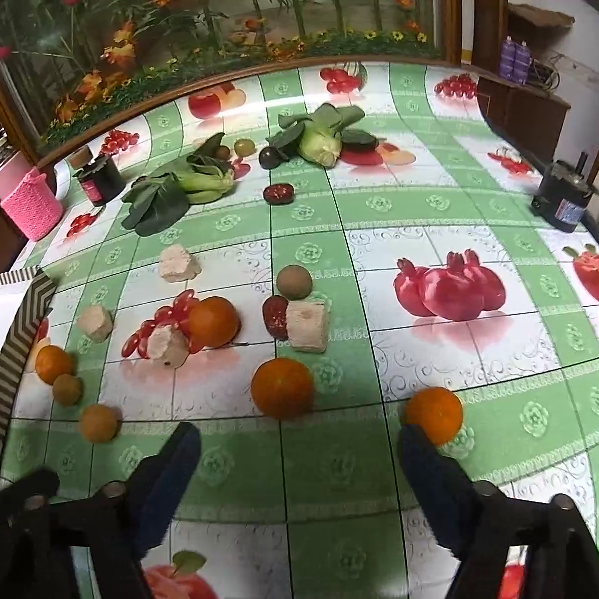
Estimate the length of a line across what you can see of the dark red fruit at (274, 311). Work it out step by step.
True size ≈ 2.7 cm
Opposite edges: (274, 295), (274, 338)
Size in pixels = 338 - 295 = 43 px
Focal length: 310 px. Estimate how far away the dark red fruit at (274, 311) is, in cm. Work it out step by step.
Depth = focal length · true size / size in pixels = 310 · 2.7 / 43 = 19.5 cm
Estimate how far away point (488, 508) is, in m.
0.06
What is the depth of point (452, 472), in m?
0.08
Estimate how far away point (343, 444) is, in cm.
15.6
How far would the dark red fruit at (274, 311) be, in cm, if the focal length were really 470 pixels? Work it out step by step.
Depth = focal length · true size / size in pixels = 470 · 2.7 / 43 = 29.5 cm
